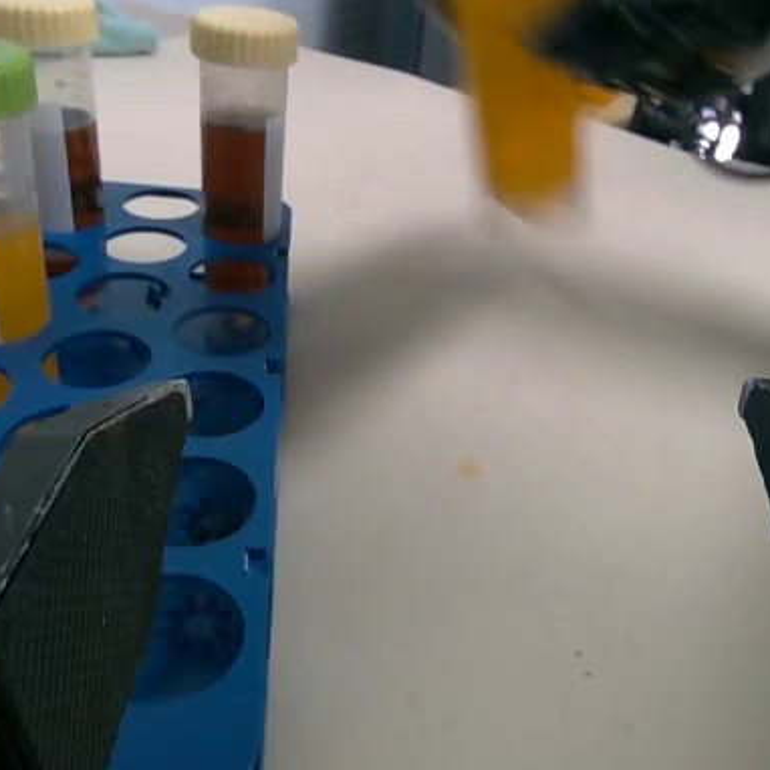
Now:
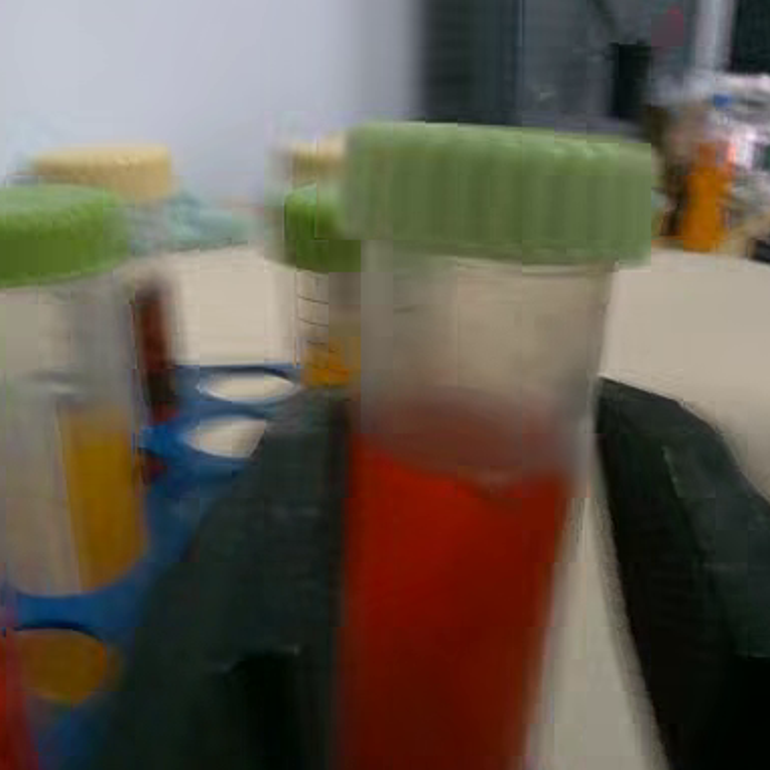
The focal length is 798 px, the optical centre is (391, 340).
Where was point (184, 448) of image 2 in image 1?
[95, 252]
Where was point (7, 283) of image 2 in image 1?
out of view
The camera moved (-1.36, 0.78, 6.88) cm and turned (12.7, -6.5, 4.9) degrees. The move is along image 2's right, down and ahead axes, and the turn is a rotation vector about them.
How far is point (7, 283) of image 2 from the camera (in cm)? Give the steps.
Same point in image 1: out of view, so can't triangulate
Estimated depth: about 12.7 cm
